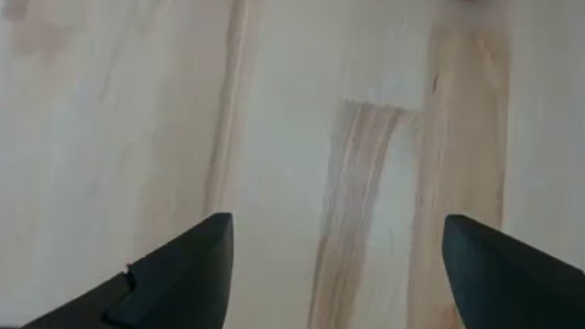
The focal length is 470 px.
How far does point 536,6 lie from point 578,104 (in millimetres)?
56

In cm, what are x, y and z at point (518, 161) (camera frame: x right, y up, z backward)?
(11.3, 0.2, -23.0)

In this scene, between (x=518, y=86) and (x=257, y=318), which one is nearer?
(x=257, y=318)

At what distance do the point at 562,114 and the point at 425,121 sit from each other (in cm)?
7.2

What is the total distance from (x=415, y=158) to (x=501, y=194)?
0.046 meters

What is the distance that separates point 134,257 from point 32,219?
5.2cm

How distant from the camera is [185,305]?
75 mm

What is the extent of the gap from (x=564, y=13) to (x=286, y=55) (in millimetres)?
151

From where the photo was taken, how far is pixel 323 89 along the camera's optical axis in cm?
23.3

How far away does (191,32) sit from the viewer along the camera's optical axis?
0.236 m

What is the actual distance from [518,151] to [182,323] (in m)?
0.207

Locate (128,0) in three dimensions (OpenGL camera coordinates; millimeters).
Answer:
(-85, 84, -238)

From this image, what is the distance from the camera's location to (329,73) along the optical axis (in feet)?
0.768

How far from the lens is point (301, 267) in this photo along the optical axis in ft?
0.721

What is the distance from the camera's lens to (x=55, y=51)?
23.3 centimetres

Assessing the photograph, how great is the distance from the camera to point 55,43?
0.233 meters

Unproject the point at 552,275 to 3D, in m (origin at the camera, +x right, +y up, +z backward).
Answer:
(0.042, -0.018, -0.074)

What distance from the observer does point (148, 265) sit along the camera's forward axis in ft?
0.257

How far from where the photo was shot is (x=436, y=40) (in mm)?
238
